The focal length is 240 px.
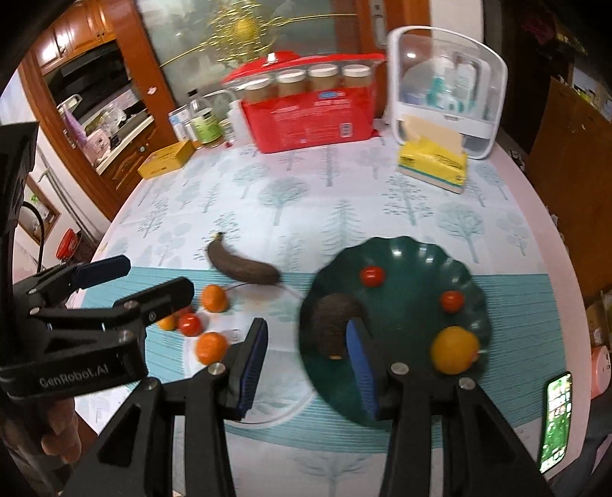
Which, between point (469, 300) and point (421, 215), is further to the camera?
point (421, 215)

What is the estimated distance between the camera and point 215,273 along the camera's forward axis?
345mm

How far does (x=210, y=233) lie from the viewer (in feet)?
1.291

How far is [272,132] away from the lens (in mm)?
447

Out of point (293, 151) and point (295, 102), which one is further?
point (293, 151)

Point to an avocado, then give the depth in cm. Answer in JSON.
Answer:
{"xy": [335, 325], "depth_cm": 21.8}

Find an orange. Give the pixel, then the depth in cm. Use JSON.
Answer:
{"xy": [454, 350], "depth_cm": 18.8}

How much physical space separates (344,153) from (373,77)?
7.40 inches

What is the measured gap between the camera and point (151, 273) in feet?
1.213

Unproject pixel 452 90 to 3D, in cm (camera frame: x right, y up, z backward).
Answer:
(30.9, 36.6, -31.9)

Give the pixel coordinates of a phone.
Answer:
(555, 417)

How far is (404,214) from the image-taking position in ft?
1.142

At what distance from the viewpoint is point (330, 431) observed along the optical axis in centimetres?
20.8

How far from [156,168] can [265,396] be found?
69.0 cm

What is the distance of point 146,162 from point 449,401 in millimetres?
851

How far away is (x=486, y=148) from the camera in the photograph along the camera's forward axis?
36.9cm

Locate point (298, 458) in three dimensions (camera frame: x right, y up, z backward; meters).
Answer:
(-0.009, -0.218, -0.193)

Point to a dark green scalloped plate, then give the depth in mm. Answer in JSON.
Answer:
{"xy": [417, 252], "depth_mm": 286}

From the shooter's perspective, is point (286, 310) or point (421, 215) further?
point (421, 215)

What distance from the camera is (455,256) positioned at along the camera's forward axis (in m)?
0.294

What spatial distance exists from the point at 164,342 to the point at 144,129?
5.583ft
